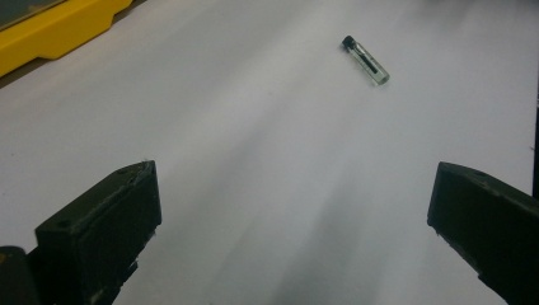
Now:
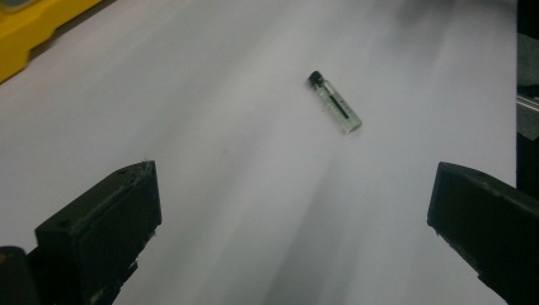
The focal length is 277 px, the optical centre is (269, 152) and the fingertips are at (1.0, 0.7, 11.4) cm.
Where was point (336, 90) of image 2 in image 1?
[366, 50]
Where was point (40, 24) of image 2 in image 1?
out of view
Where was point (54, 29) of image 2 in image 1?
out of view
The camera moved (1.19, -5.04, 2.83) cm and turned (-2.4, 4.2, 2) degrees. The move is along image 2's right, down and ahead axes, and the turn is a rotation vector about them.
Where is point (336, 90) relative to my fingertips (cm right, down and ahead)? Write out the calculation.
In image 1: (366, 50)
Lens distortion: small
With the camera's turn undone = (366, 50) rotated by (2.4, -4.2, -2) degrees = (341, 36)
Parallax in y = 36 - 90 = -54 px
Pixels from centre = 36 - 152 = -116 px
Depth = (focal length * move down - pixels from centre * move ahead) / parallax = (277 * (-5.04) - (-116) * 2.83) / (-54) = (-1396.08 - (-328.28)) / (-54) = -1067.8 / (-54) = 19.8 cm
Right of the camera = (x - centre x) * depth / focal length = (336 - 269) * 19.8 / 277 = 4.8 cm
Down from the camera = (y - centre y) * depth / focal length = (90 - 152) * 19.8 / 277 = -4.4 cm
From the fingertips = (right, down, depth) - fingertips = (4.8, -4.4, 19.8) - (1.0, 0.7, 11.4) = (3.8, -5.1, 8.4) cm
Between the fingers? no
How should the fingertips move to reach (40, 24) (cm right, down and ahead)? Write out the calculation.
In image 1: out of view, so can't triangulate
Estimated depth ≈ 18.2 cm
Right of the camera ≈ -15.2 cm
Down from the camera ≈ -8.5 cm
From the fingertips = (right, down, depth) - fingertips = (-15.2, -8.5, 18.2) - (1.0, 0.7, 11.4) = (-16.2, -9.2, 6.8) cm
Between the fingers? no
